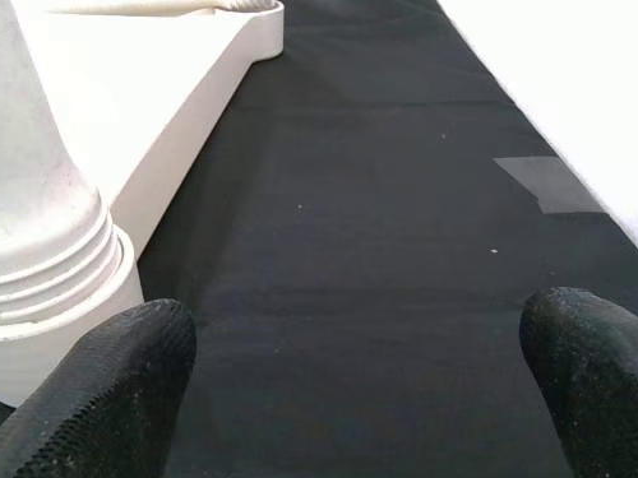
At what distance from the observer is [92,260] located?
0.141m

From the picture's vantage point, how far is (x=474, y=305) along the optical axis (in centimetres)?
20.1

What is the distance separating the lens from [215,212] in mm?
251

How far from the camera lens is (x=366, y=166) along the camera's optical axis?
0.949ft

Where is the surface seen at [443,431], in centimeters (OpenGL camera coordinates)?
(3.8, -5.9, -15.7)

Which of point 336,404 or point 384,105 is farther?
point 384,105

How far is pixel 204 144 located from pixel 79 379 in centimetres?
25.3

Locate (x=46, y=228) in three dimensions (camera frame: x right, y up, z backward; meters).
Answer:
(-0.069, 0.003, -0.130)

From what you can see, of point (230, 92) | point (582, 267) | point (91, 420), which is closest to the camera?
point (91, 420)

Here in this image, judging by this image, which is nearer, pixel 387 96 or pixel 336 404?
pixel 336 404

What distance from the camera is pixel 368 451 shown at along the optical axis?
0.501 ft

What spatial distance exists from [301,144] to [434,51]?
0.200m

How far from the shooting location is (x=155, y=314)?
0.088 m

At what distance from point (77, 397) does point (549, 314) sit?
0.076 metres

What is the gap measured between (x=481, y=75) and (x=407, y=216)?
198mm

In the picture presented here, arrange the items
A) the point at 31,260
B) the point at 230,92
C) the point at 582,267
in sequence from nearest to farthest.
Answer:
the point at 31,260, the point at 582,267, the point at 230,92

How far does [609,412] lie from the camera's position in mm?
72

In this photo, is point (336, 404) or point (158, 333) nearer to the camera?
point (158, 333)

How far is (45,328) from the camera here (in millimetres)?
133

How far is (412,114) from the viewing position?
0.345 meters

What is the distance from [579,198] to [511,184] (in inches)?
1.33

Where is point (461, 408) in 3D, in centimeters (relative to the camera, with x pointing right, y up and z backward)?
(4.5, -5.4, -16.2)

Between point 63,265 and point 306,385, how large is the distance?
0.084 m
